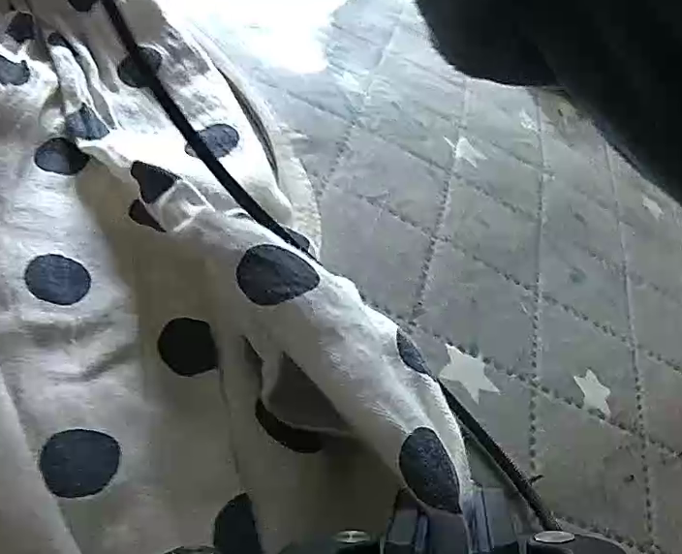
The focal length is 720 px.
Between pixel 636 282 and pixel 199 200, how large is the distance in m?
0.221

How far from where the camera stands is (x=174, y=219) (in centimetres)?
23.2

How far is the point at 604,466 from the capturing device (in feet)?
0.781

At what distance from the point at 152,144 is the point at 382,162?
10.2 centimetres

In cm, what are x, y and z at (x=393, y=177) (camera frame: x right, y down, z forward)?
(2.2, -4.3, 31.0)

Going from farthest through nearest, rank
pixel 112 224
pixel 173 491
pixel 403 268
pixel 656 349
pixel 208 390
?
pixel 656 349 → pixel 403 268 → pixel 112 224 → pixel 208 390 → pixel 173 491

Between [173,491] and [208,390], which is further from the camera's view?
[208,390]

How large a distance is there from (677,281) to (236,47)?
26.1 centimetres

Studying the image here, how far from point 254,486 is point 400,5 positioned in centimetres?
38.6

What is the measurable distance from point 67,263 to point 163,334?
0.038 meters

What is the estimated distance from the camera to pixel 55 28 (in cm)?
29.5

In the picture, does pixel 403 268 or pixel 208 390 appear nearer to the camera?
pixel 208 390

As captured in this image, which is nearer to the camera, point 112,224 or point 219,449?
point 219,449

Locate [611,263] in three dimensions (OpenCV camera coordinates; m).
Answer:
(0.134, -0.008, 0.341)

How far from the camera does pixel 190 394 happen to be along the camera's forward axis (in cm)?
19.1

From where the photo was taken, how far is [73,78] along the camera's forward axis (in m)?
0.270

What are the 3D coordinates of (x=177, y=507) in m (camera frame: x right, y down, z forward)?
(-0.040, 0.054, 0.165)

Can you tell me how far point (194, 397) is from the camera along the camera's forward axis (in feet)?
0.628

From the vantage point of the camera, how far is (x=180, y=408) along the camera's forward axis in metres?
0.188

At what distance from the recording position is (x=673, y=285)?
353 mm

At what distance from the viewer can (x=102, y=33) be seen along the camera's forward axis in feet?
1.001

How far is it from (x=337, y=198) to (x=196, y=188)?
6.1 cm

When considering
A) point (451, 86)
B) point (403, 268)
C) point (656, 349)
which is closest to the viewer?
point (403, 268)
